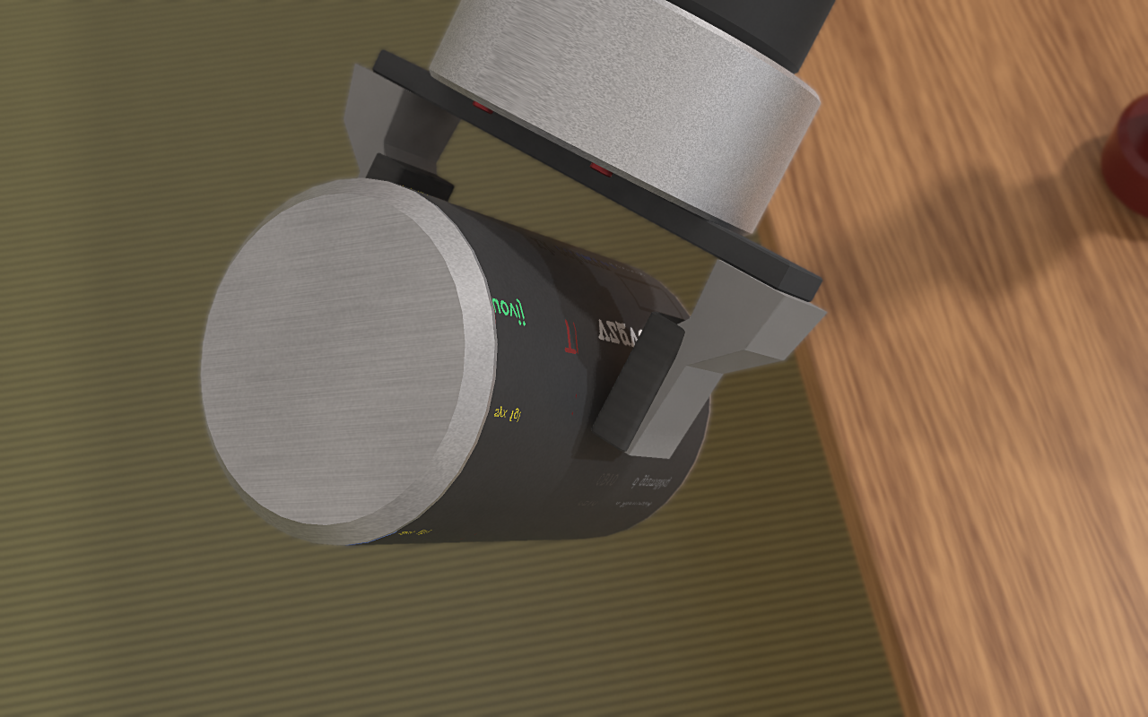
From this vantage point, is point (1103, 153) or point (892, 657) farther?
point (1103, 153)

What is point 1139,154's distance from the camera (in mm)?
741

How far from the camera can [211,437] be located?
0.969ft

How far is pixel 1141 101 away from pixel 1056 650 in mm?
305

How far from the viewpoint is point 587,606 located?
1.364 m

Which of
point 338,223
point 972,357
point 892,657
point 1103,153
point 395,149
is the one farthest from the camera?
point 1103,153

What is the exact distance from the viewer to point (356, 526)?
0.274m

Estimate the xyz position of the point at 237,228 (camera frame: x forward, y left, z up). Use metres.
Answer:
(1.577, 0.375, 0.144)

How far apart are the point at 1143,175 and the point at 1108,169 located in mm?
29

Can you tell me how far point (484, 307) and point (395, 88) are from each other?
3.47 inches

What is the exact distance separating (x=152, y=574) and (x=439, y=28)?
2.447 feet

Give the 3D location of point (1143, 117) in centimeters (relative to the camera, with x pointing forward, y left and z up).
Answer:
(75.3, -30.3, 12.8)

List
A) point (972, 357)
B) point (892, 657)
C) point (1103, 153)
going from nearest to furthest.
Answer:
point (892, 657) < point (972, 357) < point (1103, 153)

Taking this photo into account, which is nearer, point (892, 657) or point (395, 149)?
point (395, 149)

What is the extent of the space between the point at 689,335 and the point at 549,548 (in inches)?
44.05

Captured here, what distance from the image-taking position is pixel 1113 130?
76.4 centimetres

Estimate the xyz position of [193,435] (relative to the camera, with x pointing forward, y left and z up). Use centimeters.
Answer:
(145.1, 39.0, -7.8)

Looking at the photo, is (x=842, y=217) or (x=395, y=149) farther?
(x=842, y=217)

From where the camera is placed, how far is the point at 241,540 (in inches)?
54.90

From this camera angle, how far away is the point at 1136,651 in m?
0.645

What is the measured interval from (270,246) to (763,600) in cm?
113.5

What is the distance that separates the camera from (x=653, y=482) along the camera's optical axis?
341 mm

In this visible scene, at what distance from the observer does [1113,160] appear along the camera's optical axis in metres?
0.758
